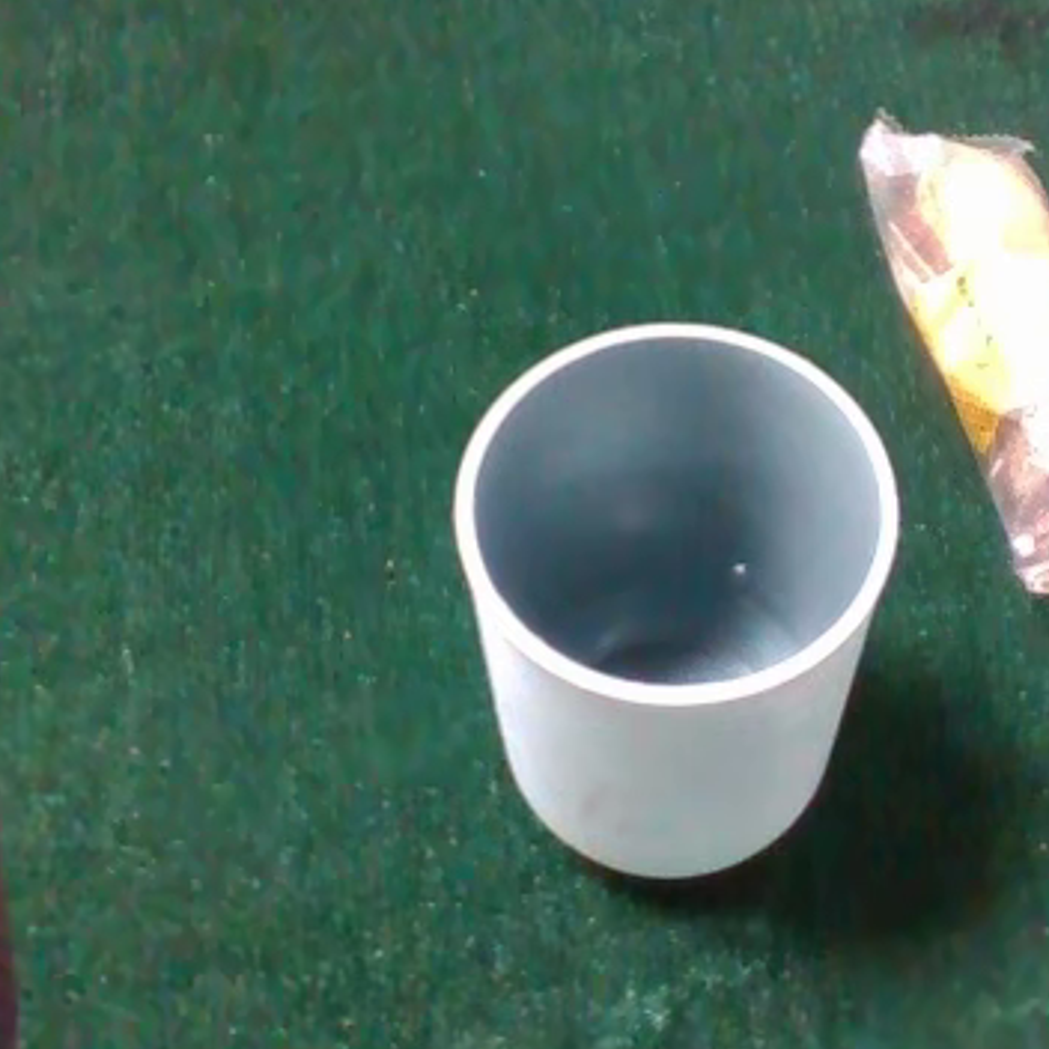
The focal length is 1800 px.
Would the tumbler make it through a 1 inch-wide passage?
No.
